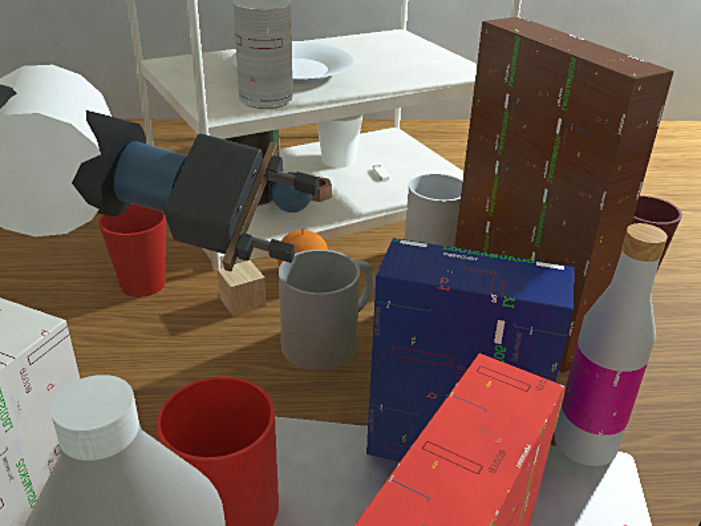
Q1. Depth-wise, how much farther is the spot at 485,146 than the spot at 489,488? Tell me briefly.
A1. Estimated 15.9 inches.

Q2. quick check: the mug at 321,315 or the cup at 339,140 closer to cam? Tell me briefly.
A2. Pretty sure it's the mug.

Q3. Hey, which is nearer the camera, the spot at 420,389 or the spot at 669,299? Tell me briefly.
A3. I'd say the spot at 420,389.

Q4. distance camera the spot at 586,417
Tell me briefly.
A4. The depth is 24.7 inches.

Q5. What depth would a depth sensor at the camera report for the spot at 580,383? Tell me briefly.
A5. It's 24.3 inches away.

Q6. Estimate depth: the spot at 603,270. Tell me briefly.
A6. Its depth is about 27.7 inches.

